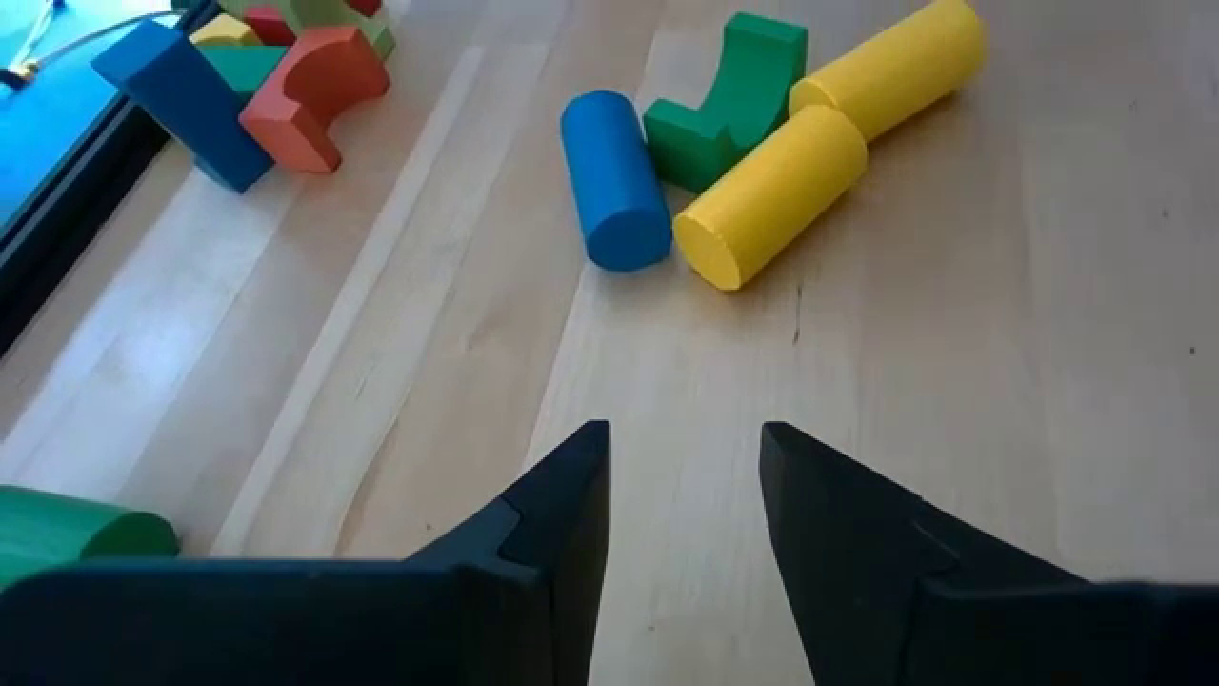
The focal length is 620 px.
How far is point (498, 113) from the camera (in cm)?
26.6
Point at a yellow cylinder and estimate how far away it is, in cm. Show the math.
Pixel: (738, 225)
Edges: (691, 266), (854, 126)
Apparent size = sqrt((854 - 691)^2 + (266 - 126)^2) = 215 px
Real size ≈ 6.6 cm
Distance = focal length * real size / apparent size = 620 * 6.6 / 215 = 19.0 cm
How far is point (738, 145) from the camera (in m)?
0.209
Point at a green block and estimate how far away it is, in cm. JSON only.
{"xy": [699, 140], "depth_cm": 20.2}
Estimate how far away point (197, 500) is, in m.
0.201
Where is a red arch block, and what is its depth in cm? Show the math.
Pixel: (328, 77)
Edges: (274, 159), (365, 39)
Apparent size = sqrt((365 - 274)^2 + (159 - 39)^2) = 151 px
Real size ≈ 6.7 cm
Distance = focal length * real size / apparent size = 620 * 6.7 / 151 = 27.5 cm
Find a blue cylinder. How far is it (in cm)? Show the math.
Pixel: (616, 187)
Edges: (572, 190), (654, 171)
Apparent size = sqrt((654 - 572)^2 + (190 - 171)^2) = 84 px
Real size ≈ 2.7 cm
Distance = focal length * real size / apparent size = 620 * 2.7 / 84 = 19.9 cm
